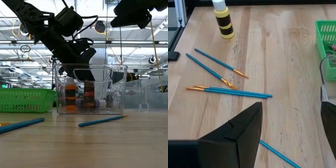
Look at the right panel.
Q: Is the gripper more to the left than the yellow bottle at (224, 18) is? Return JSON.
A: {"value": false}
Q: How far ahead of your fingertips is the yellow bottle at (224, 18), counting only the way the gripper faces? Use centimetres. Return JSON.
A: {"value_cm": 31.1}
